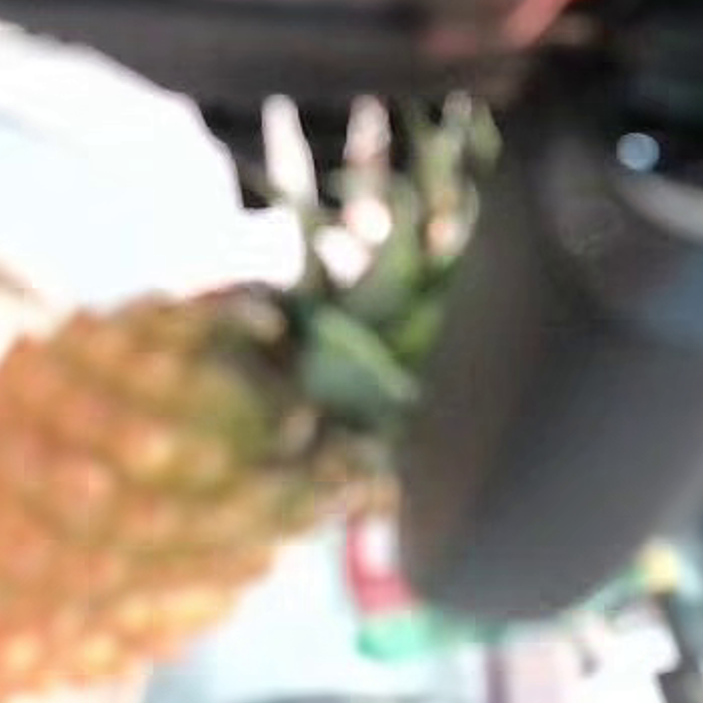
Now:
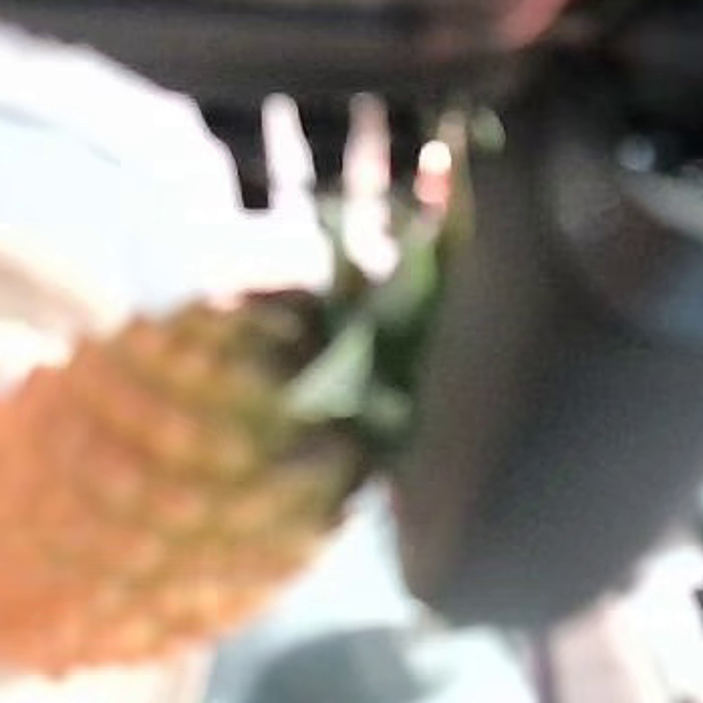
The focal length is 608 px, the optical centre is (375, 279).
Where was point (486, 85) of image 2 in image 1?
on the gripper
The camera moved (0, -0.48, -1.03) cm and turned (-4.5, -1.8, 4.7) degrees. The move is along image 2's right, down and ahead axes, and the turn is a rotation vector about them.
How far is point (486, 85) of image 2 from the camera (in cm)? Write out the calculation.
In image 1: it moves with the camera, so can't triangulate
Estimated depth ≈ 6.1 cm
